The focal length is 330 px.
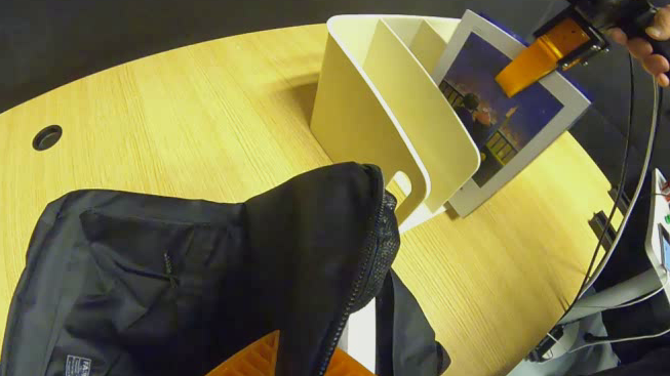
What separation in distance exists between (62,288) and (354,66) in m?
0.40

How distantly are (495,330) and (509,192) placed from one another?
0.27 metres

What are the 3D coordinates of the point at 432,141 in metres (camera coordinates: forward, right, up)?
(0.394, 0.122, 0.066)

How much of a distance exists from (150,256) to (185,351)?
0.12 meters

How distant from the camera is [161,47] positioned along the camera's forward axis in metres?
0.51

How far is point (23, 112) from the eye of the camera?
1.337 ft

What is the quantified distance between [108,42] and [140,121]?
19.8 cm

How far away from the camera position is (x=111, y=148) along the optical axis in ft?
1.33

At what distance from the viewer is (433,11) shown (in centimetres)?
67.2

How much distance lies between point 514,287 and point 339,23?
1.535 ft

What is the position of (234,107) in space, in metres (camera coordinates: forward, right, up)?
(0.494, -0.157, 0.150)

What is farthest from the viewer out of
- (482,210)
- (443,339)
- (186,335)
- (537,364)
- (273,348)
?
(537,364)

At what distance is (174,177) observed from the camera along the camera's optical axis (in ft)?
1.31

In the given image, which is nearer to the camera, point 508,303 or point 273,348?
point 273,348

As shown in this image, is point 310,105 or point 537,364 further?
point 537,364

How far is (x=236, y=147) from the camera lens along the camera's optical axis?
448mm

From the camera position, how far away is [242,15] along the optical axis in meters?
0.54

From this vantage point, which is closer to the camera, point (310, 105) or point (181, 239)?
point (181, 239)

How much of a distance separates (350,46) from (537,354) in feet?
4.98

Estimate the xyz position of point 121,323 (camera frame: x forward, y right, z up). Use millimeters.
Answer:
(237, -199, -144)

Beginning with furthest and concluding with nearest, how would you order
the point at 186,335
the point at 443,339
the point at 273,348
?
the point at 443,339
the point at 186,335
the point at 273,348

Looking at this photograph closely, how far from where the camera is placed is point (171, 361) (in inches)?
9.16

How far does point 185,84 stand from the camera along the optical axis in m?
0.51
